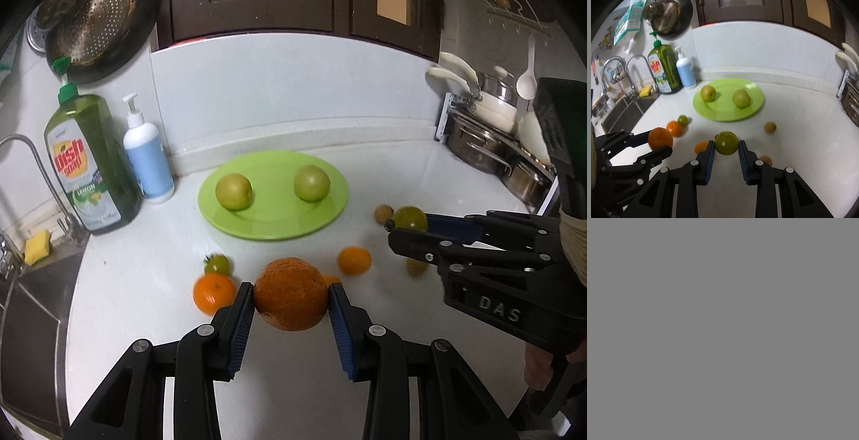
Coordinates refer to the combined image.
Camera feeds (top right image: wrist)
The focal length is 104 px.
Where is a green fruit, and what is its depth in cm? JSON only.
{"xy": [726, 143], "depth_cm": 10.7}
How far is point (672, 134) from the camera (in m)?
0.222
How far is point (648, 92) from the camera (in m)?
0.480
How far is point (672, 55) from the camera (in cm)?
32.1
